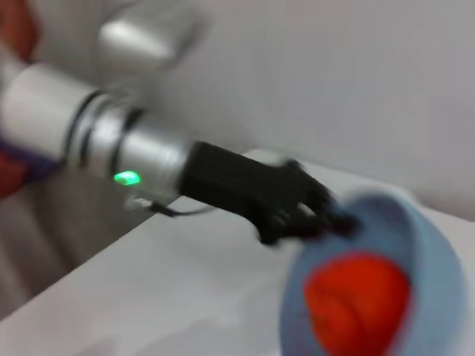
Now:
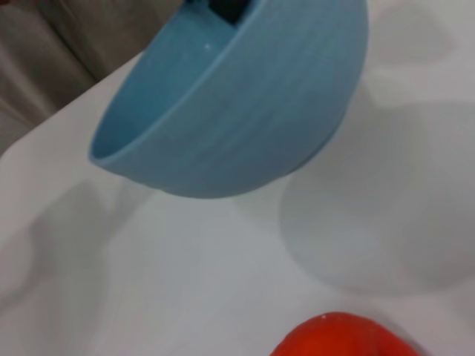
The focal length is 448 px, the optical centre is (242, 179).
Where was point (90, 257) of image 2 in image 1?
out of view
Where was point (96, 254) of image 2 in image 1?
out of view
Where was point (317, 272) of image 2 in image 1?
out of view
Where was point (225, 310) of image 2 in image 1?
out of view
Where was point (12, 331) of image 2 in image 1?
out of view
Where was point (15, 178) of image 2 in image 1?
[19, 343]
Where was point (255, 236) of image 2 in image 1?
out of view
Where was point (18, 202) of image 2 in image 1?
out of view
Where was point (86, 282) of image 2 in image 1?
out of view
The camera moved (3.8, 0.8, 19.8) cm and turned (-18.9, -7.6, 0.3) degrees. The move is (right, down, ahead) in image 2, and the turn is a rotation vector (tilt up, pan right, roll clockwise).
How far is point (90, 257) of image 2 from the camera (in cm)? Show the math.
In image 1: out of view, so can't triangulate
Depth by eye ≈ 36.6 cm
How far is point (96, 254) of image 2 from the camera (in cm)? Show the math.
In image 1: out of view, so can't triangulate
Depth by eye ≈ 36.5 cm
